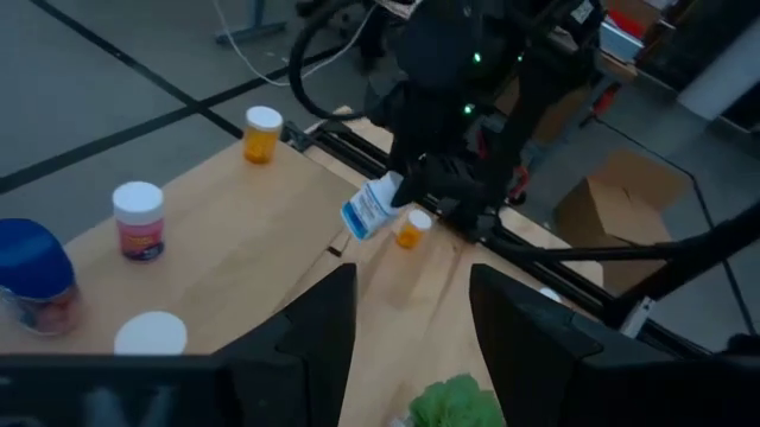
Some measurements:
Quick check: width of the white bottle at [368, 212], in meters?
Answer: 0.050 meters
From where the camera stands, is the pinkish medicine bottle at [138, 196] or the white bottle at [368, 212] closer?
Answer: The pinkish medicine bottle
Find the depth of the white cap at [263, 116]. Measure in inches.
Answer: 19.8 inches
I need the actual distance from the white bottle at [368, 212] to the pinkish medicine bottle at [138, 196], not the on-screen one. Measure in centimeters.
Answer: 22.9 centimeters
